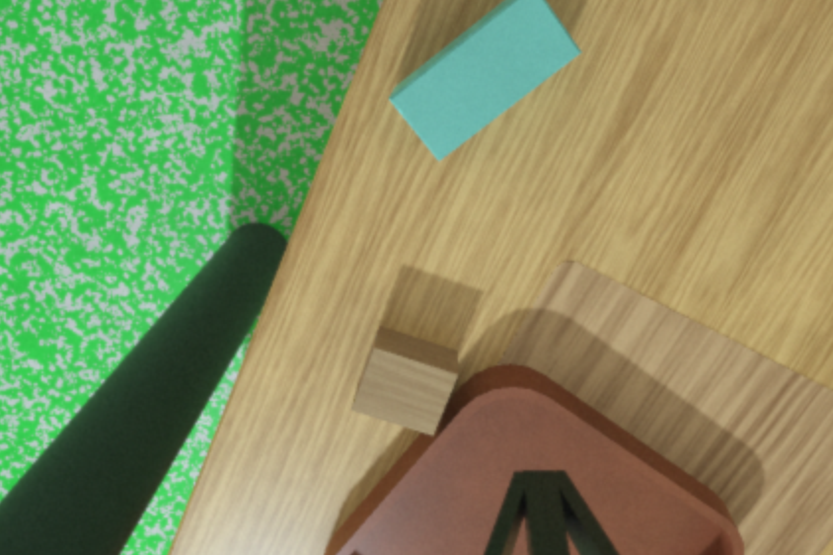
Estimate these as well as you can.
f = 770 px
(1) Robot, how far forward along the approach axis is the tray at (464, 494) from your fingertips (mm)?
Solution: 272 mm.
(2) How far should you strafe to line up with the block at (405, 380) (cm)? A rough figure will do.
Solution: Left by 4 cm.
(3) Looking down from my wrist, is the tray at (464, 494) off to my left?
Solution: Yep.
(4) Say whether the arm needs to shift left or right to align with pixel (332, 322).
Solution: Left.
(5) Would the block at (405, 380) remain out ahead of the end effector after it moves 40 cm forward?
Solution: Nope.
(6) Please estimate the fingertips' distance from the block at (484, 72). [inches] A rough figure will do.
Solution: 10 in.
